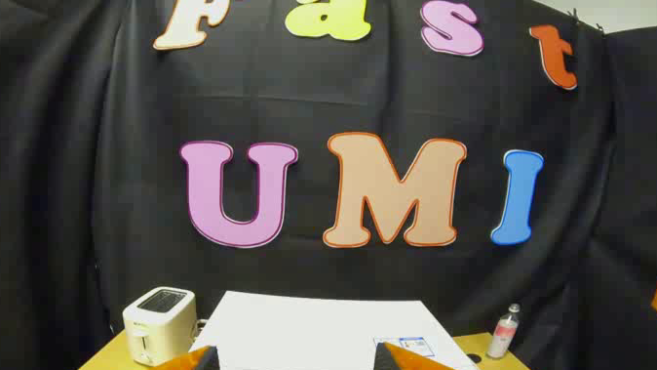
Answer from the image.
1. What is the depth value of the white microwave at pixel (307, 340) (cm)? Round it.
40 cm
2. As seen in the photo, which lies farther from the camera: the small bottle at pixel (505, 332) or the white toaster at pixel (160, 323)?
the small bottle
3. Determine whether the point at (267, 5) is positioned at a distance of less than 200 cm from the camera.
yes
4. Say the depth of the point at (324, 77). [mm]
766 mm
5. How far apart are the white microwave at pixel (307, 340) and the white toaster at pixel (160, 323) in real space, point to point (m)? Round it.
0.34 m
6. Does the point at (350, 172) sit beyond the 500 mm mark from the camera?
yes
